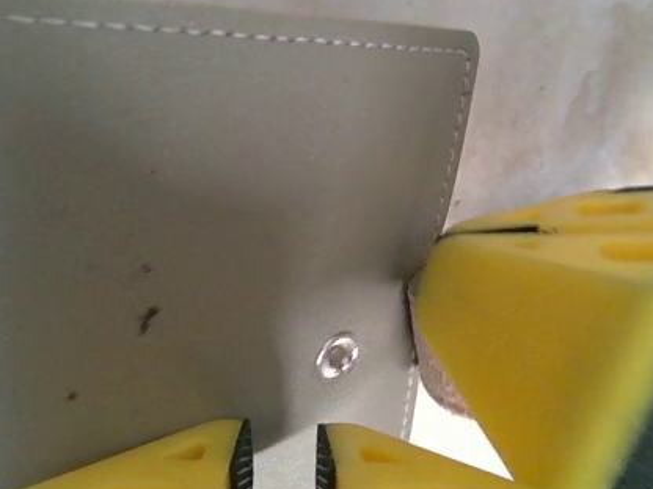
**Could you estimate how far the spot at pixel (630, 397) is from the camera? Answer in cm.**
Roughly 7.0 centimeters.

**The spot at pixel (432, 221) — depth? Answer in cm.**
Around 11.1 centimeters.

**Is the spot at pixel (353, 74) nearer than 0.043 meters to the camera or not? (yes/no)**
no

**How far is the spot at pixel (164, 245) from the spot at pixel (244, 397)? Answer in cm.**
My estimate is 3.0 centimeters.

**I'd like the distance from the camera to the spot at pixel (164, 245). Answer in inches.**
Depth: 2.9 inches.

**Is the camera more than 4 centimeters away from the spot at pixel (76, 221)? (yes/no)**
yes

